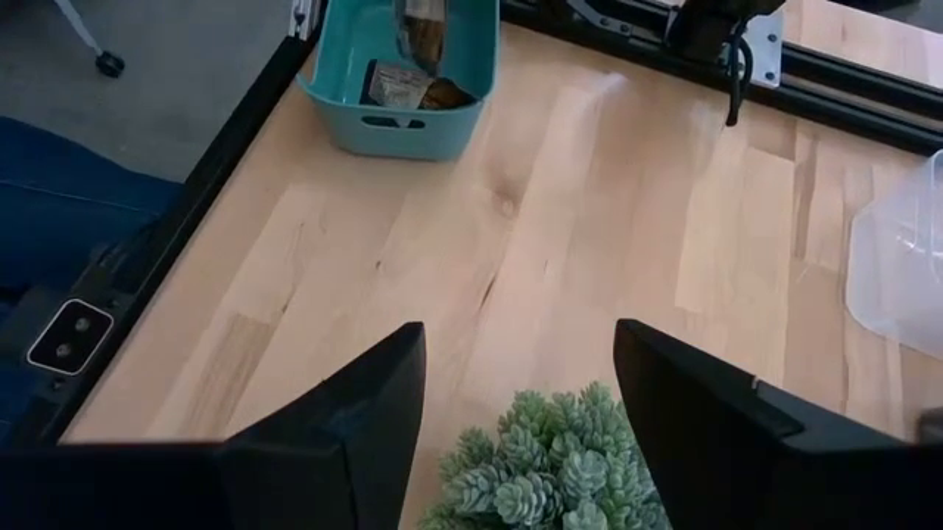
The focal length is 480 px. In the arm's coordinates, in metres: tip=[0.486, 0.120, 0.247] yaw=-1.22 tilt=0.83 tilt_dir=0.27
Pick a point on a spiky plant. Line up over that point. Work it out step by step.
Spiky plant: pixel (548, 470)
Going straight down, the gripper lands at: (463, 438)
Offset right in the picture ≈ 0.038 m
Offset up in the picture ≈ -0.017 m
Picture right, in the arm's axes = (cos(yaw), sin(yaw)) = (cos(-1.22), sin(-1.22)) = (0.344, -0.939)
Picture up, in the arm's axes = (-sin(yaw), cos(yaw)) = (0.939, 0.344)
Move = offset right × picture right + offset up × picture up = 0.038 × (0.344, -0.939) + (-0.017) × (0.939, 0.344) = (-0.003, -0.042) m
New position = tip + move = (0.486, 0.120) + (-0.003, -0.042) = (0.483, 0.078) m
Length of the move = √((-0.003)² + (-0.042)²) = 0.042 m
Lined up before moving (within 0.02 m)? 0.042 ≥ 0.02, so no
